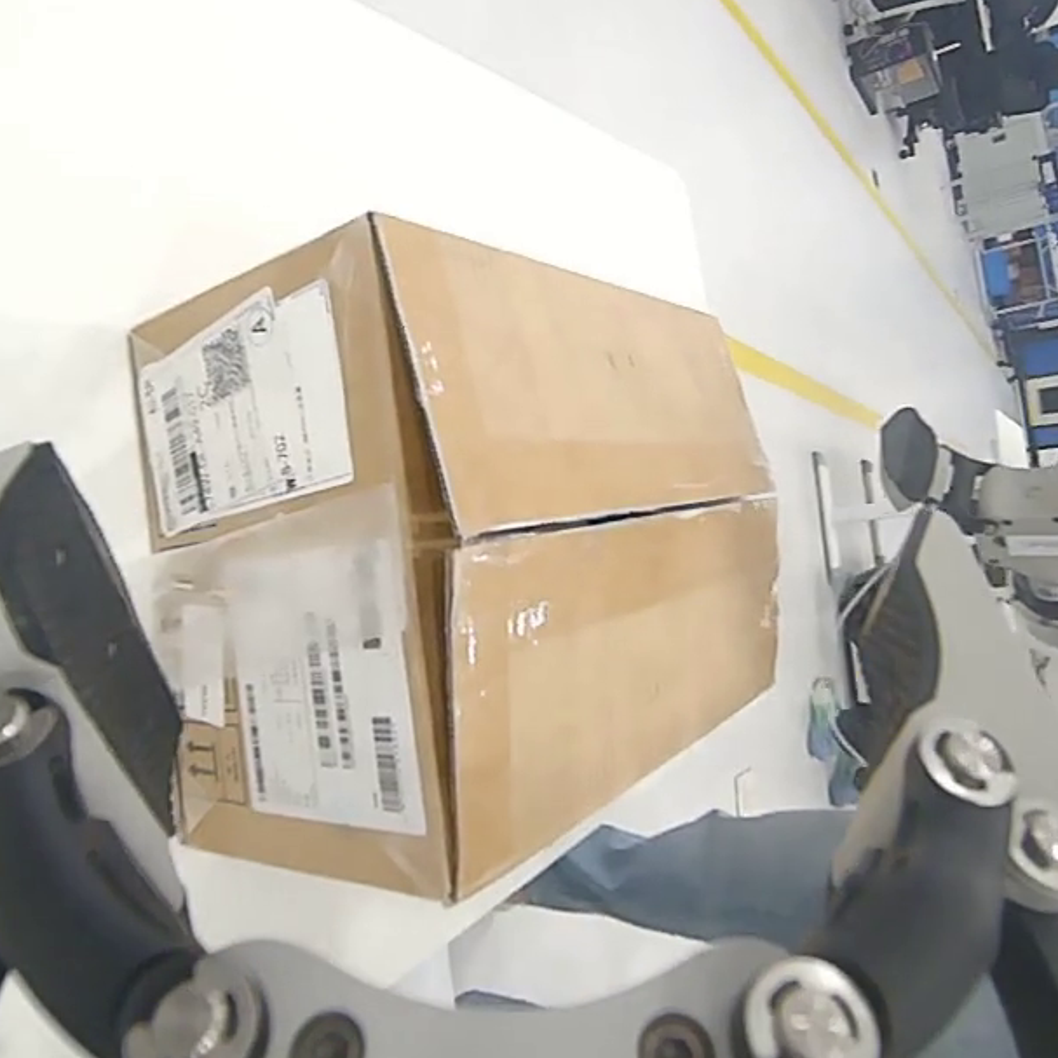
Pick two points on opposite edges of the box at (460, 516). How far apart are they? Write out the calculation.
True size ≈ 22.9 cm
Edge pixels: (433, 230), (495, 875)
Size in the image = √((495 − 433)² + (875 − 230)²) = 648 px
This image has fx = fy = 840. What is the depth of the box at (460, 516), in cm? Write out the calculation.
Depth = focal length × true size ÷ size in the image = 840 × 22.9 ÷ 648 = 29.7 cm
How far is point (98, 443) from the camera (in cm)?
36.4
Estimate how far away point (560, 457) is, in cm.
33.0
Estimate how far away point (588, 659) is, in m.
0.329
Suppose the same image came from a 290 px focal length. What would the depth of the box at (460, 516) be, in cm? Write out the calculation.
Depth = focal length × true size ÷ size in the image = 290 × 22.9 ÷ 648 = 10.2 cm
